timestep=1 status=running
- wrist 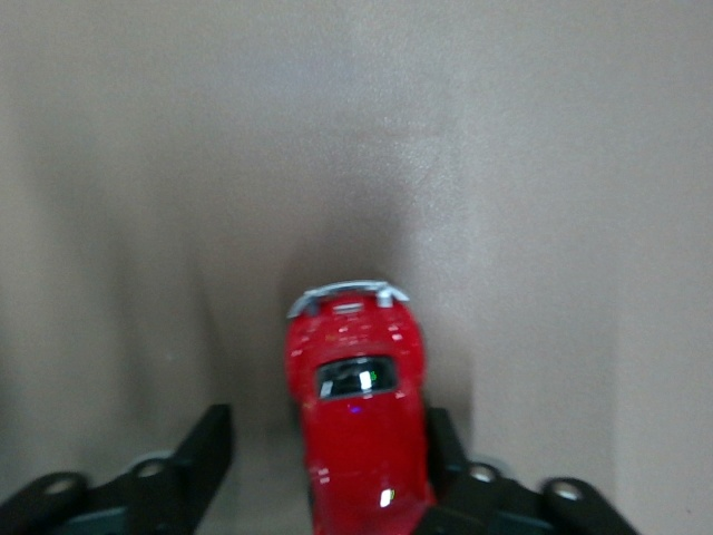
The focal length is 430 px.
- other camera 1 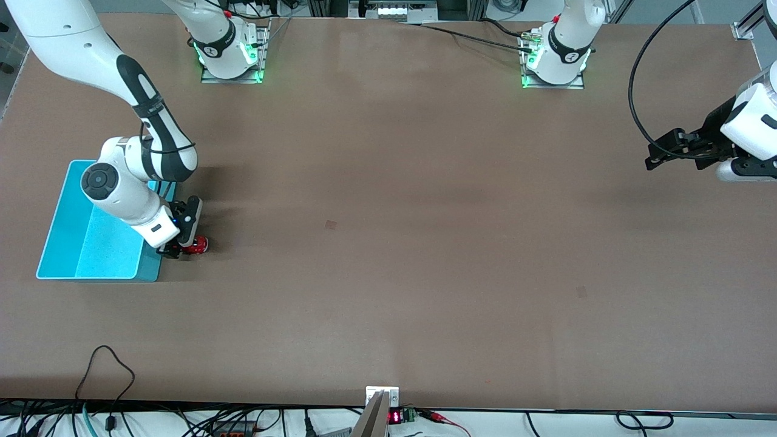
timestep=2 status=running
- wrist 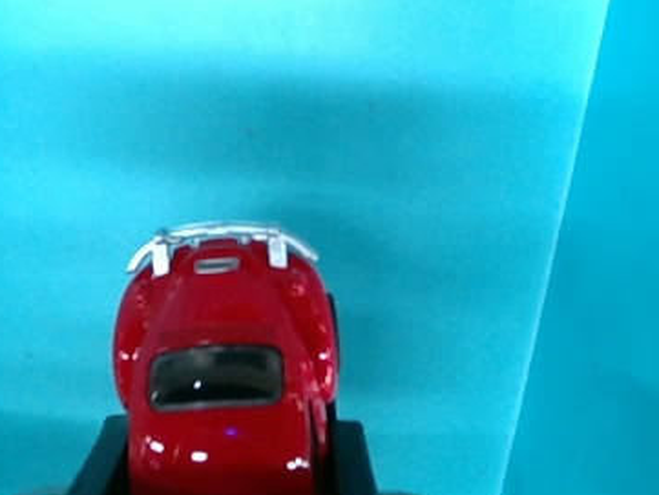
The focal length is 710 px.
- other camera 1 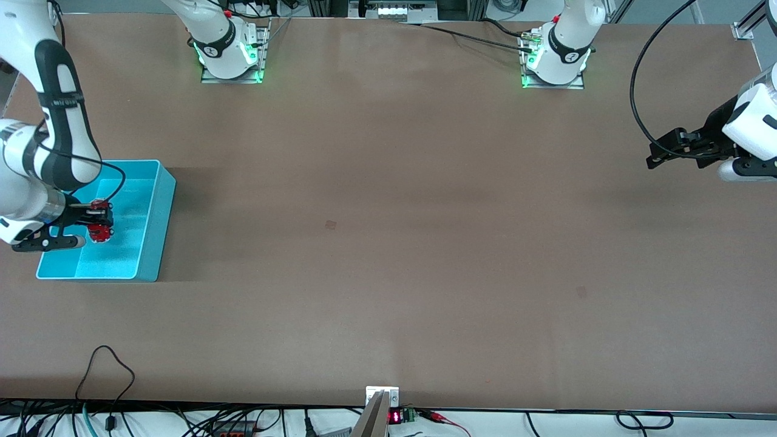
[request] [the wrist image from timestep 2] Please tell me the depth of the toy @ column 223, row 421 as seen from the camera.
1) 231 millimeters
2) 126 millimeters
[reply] 2
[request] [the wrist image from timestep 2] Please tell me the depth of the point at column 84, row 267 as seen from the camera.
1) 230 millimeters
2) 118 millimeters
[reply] 1
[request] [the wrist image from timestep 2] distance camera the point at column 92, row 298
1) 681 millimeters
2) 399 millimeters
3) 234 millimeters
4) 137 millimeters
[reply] 3
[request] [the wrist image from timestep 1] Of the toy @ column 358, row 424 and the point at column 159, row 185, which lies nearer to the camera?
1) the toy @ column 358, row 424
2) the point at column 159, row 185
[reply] 1
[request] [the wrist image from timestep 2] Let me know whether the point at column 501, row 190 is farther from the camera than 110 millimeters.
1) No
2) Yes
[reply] 2
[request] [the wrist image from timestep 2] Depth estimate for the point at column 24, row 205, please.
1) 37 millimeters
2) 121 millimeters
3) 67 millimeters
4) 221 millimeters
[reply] 4
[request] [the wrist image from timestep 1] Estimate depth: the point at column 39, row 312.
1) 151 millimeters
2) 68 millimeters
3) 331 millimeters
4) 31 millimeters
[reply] 1
